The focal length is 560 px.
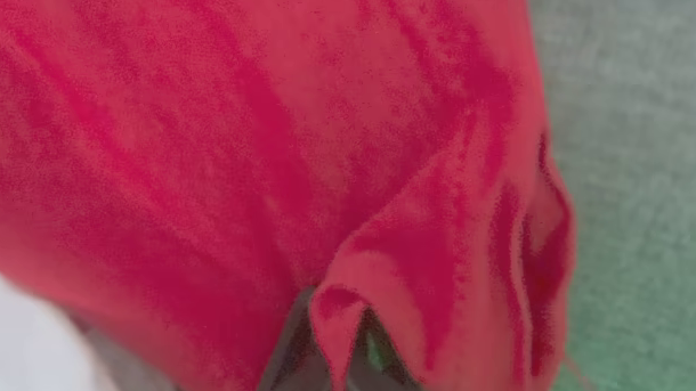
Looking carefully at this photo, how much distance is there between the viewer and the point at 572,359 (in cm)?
10.0

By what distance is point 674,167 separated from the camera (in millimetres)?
91

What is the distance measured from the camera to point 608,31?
90 mm

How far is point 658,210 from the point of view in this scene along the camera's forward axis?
93 millimetres

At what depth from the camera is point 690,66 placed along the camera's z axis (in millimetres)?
89

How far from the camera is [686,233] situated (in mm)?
93

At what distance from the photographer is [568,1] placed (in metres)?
0.09

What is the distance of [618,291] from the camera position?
96 millimetres
